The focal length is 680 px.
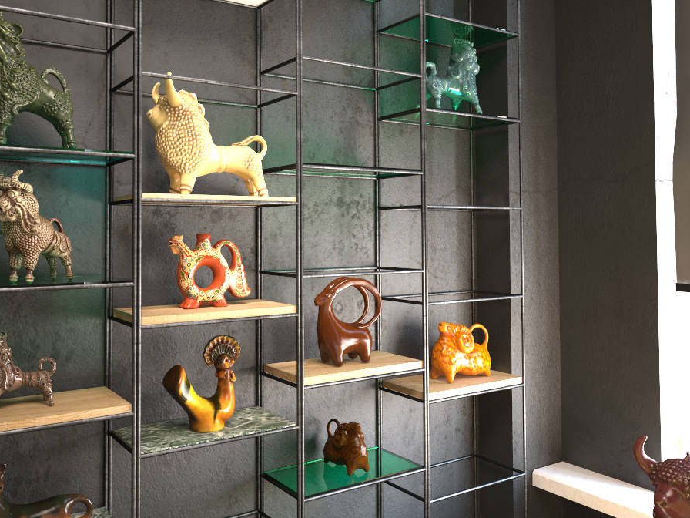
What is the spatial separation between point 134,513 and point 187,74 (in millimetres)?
1284

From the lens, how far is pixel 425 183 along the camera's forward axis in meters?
2.34

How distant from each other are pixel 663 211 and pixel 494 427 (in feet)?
3.51

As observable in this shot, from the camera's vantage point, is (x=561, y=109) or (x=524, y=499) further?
(x=561, y=109)

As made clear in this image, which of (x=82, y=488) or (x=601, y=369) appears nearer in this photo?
(x=82, y=488)

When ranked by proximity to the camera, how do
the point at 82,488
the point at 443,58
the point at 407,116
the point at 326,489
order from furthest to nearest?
the point at 443,58
the point at 407,116
the point at 326,489
the point at 82,488

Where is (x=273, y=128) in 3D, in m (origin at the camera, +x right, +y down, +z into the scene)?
(-0.24, -0.45, 2.31)

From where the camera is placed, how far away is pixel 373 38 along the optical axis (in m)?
2.54

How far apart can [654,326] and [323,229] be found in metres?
1.27

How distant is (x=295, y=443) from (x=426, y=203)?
943 millimetres

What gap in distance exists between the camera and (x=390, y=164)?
102 inches

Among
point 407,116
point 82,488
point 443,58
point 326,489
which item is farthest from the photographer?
point 443,58

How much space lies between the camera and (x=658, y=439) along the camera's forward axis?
2563 millimetres

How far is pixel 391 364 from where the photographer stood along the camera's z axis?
231 centimetres

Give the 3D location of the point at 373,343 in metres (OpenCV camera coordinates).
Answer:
(0.10, 0.31, 2.57)

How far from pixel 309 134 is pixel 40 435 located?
4.16ft

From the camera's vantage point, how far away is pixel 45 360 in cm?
180

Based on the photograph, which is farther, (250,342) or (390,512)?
(390,512)

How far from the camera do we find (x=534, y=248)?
280 cm

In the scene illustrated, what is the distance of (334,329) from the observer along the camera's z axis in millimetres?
2250

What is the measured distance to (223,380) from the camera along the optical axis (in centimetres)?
205

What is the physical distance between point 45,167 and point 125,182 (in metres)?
0.23

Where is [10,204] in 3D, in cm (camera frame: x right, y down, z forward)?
(-81, -13, 163)
